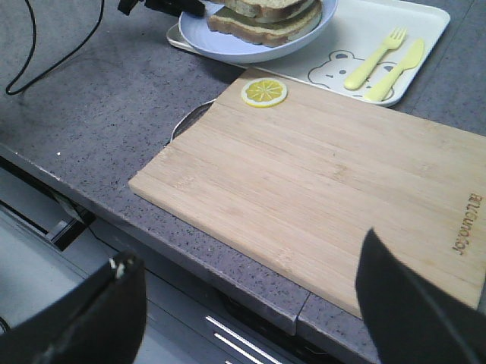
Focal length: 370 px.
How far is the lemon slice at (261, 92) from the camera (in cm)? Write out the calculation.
Real size ≈ 5.8 cm
Endpoints: (241, 92), (286, 92)
Size in pixels = 286 − 241 = 45 px
Depth = focal length × real size ÷ size in pixels = 370 × 5.8 ÷ 45 = 47.7 cm
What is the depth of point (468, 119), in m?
0.437
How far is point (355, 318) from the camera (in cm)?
30.2
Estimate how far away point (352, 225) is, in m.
0.339
